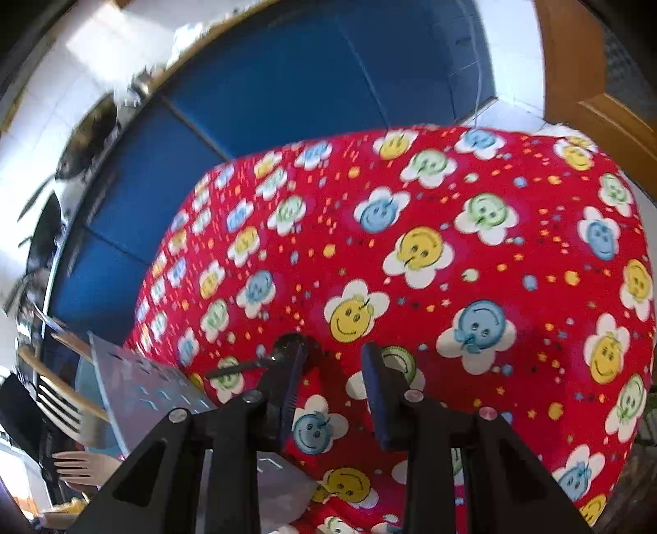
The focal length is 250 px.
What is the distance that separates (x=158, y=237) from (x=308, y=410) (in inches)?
26.61

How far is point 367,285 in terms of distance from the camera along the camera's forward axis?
152 mm

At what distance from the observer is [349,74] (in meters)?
0.528

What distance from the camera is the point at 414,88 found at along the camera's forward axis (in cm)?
64.3

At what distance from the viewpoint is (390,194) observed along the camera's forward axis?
16.9cm

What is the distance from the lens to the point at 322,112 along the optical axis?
587mm

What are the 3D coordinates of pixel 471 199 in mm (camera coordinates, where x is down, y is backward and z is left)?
(-56, -138, -93)

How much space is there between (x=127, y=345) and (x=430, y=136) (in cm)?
49.5

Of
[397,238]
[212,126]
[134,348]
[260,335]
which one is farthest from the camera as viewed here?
[212,126]

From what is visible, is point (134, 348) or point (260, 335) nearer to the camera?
point (260, 335)

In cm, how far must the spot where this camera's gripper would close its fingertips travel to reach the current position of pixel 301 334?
3.7

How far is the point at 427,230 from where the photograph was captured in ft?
0.477

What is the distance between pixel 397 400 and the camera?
0.079 m

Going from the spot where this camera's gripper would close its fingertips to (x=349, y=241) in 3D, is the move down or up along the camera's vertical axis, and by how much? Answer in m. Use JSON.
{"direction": "up", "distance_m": 0.066}

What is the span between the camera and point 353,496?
10.6cm

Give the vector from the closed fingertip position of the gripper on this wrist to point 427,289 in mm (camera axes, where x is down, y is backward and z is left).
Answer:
(-34, -5, -54)

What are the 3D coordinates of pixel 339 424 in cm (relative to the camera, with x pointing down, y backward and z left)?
(7.8, -12.7, -0.6)

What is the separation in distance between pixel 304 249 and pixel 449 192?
0.375 feet

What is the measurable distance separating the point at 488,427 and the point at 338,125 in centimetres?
77.9

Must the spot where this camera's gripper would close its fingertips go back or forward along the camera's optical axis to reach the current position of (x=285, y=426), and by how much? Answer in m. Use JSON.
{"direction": "back", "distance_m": 0.056}

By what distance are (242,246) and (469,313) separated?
202mm

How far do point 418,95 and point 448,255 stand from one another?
2.921ft

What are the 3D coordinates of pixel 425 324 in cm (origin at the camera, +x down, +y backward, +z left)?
(2.1, -12.7, -5.1)

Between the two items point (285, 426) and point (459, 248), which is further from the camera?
point (459, 248)

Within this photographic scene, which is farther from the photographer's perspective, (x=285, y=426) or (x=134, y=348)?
(x=134, y=348)

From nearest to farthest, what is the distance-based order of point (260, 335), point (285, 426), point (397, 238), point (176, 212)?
1. point (285, 426)
2. point (397, 238)
3. point (260, 335)
4. point (176, 212)

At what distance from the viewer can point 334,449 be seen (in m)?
0.122
